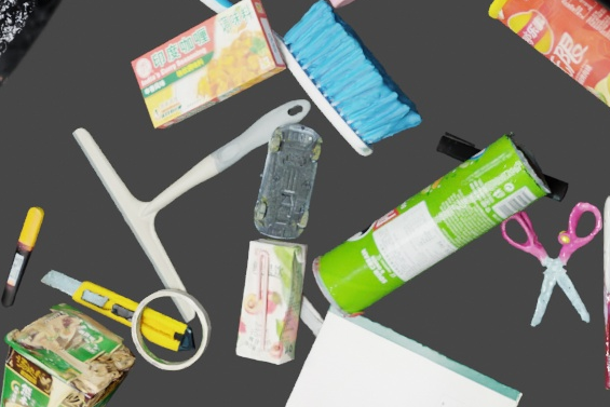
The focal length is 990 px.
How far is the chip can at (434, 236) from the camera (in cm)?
95.6
